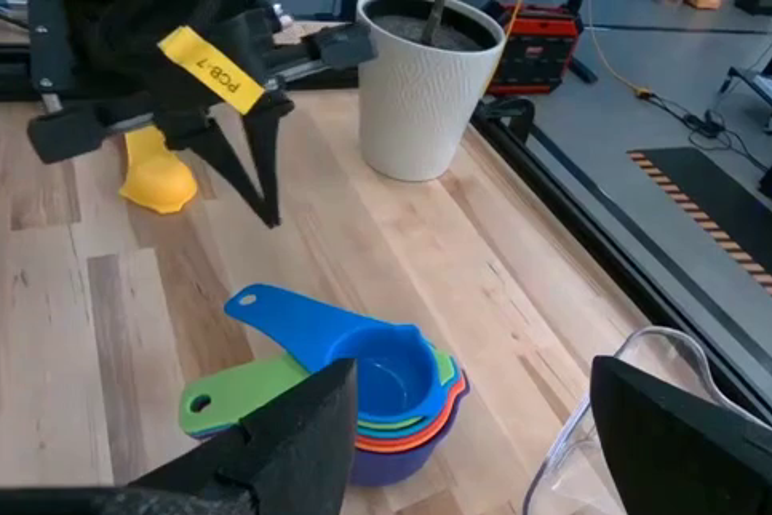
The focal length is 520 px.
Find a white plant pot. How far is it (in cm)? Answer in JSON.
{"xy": [424, 80], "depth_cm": 42.8}
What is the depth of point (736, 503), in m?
0.063
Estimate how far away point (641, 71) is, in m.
3.332
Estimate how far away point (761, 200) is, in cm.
249.0
